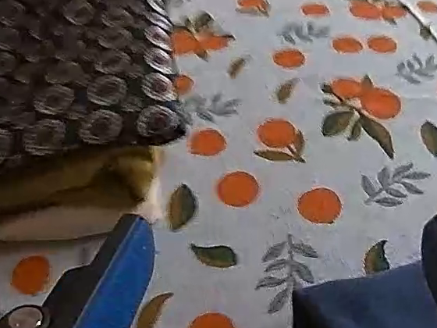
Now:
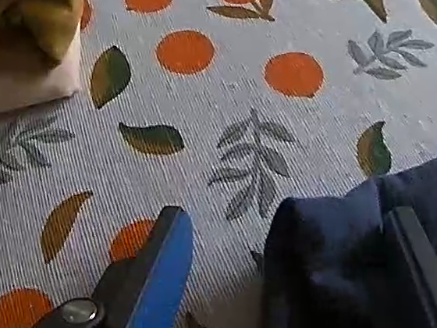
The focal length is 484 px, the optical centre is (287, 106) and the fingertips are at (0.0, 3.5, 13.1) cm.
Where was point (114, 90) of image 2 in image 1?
[185, 219]
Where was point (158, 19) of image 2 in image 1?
[216, 162]
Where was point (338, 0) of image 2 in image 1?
[355, 141]
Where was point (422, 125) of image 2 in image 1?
[415, 241]
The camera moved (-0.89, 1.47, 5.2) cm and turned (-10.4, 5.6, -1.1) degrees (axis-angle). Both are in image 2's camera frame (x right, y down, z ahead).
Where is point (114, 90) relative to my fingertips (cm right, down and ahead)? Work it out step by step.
Same point in image 1: (185, 219)
Lens distortion: too large to triangulate
Depth: about 13.6 cm
Right of the camera: about -5.1 cm
Down from the camera: about -0.4 cm
Offset = (right, down, depth) - fingertips = (-5.1, -0.4, 13.6) - (0.0, 3.5, 13.1) = (-5.1, -3.9, 0.5) cm
If I closed now, would that point be between the fingertips? no
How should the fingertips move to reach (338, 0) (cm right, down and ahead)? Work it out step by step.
Same point in image 1: (355, 141)
Lens distortion: small
Without the rotation = (355, 141) rotated by (10.4, -5.6, 1.1) degrees = (307, 54)
Disparity in y = 54 - 0 = 54 px
Pixels from centre = 54 - 106 = -52 px
Depth = (focal length * move down - pixels from centre * move ahead) / disparity = (484 * 1.47 - (-52) * 5.2) / 54 = (711.48 - (-270.4)) / 54 = 981.88 / 54 = 18.2 cm
Right of the camera = (x - centre x) * depth / focal length = (338 - 287) * 18.2 / 484 = 1.9 cm
Down from the camera = (y - centre y) * depth / focal length = (0 - 106) * 18.2 / 484 = -4.0 cm
Offset = (right, down, depth) - fingertips = (1.9, -4.0, 18.2) - (0.0, 3.5, 13.1) = (1.9, -7.5, 5.1) cm
If I closed now, would that point be between the fingertips? no
